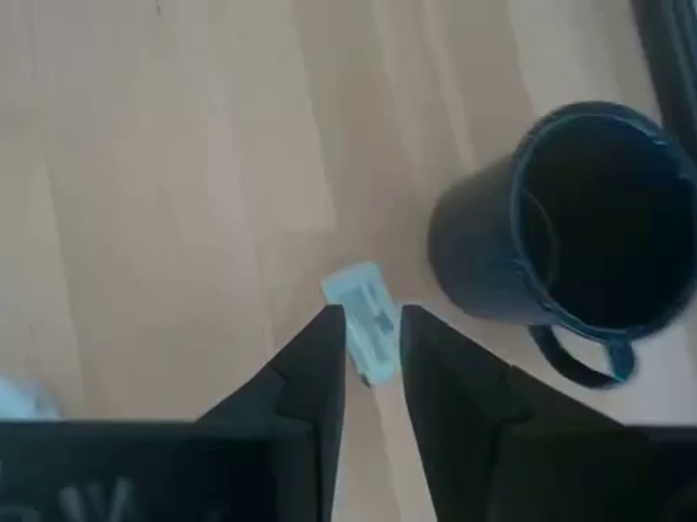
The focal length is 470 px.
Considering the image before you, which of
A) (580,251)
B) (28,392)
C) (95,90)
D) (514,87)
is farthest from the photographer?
(514,87)

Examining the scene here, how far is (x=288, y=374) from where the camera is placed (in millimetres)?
71

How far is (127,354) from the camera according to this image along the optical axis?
224 millimetres

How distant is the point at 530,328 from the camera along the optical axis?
0.887 feet

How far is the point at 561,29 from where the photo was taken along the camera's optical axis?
1.047 ft

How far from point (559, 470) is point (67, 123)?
0.845 ft

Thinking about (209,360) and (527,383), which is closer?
(527,383)

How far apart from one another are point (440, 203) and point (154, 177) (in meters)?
0.157

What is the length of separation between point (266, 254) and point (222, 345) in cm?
5.2

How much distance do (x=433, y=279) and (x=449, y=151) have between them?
0.255ft

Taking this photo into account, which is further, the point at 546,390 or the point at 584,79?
the point at 584,79

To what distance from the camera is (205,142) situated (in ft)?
0.804

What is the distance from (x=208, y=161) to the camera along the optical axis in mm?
244

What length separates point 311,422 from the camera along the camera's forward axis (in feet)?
0.210

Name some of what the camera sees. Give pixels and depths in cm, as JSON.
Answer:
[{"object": "black mug", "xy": [585, 218], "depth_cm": 26.2}]

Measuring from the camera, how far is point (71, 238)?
0.728ft

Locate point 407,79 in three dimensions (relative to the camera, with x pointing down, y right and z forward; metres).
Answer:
(-0.109, 0.035, 0.282)

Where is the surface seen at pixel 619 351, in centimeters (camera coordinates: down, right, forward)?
(4.2, 12.6, 22.4)
